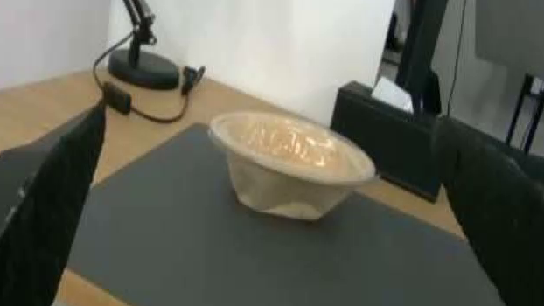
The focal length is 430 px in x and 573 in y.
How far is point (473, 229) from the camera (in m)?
0.11
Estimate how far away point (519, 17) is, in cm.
177.6
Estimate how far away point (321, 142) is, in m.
0.59
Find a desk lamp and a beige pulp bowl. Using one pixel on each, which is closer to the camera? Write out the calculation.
Desk lamp: at (140, 68), depth ≈ 83.4 cm
Beige pulp bowl: at (268, 177), depth ≈ 49.3 cm
Comparison: 49.3 < 83.4
Closer to the camera: beige pulp bowl
